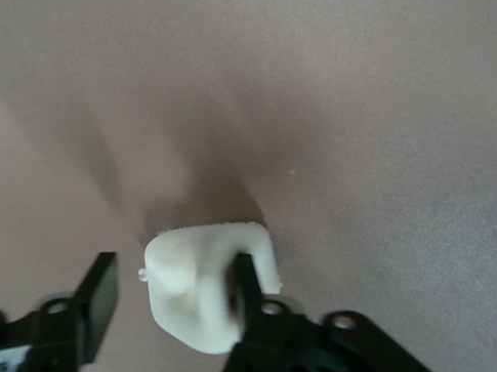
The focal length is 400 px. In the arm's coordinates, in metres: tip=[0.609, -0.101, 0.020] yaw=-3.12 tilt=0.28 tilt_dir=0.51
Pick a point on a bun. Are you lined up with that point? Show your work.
Bun: at (206, 283)
Spot straight below the gripper: (174, 289)
Error right in the image ≈ 0.017 m
Error up in the image ≈ 0.013 m
Image right, in the arm's axes = (cos(yaw), sin(yaw)) = (cos(-3.12), sin(-3.12)) = (-1.000, -0.022)
Image up, in the arm's axes = (-sin(yaw), cos(yaw)) = (0.022, -1.000)
Move = error right * image right + error up * image up = 0.017 * (-1.000, -0.022) + 0.013 * (0.022, -1.000) = (-0.017, -0.013) m
New position = tip + move = (0.609, -0.101) + (-0.017, -0.013) = (0.592, -0.114) m
Distance to move = sqrt((-0.017)^2 + (-0.013)^2) = 0.021 m
Lined up (within 0.02 m)? 0.021 >= 0.02, so no
